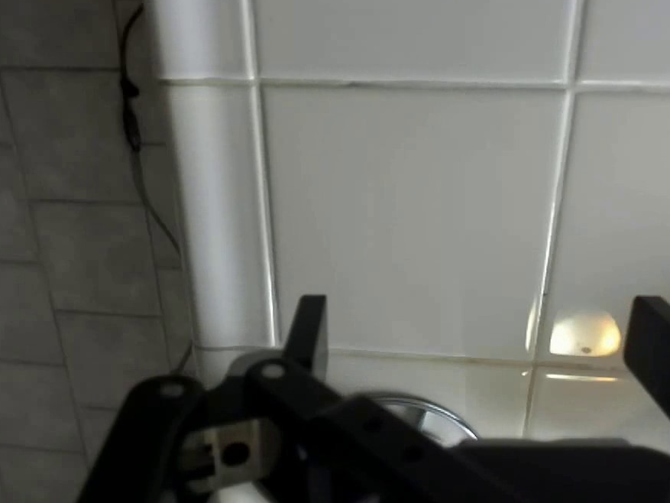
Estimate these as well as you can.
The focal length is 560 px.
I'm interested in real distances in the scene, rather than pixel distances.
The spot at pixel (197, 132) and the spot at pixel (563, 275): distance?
~207 millimeters
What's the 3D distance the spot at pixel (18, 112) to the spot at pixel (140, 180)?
~311 millimeters
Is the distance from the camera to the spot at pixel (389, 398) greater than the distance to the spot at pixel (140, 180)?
nope
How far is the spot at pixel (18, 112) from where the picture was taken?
~1351 millimeters
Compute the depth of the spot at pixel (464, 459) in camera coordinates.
~82 millimeters
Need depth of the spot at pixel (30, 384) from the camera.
~1670 millimeters
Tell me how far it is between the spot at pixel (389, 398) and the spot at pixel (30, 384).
~1636 millimeters
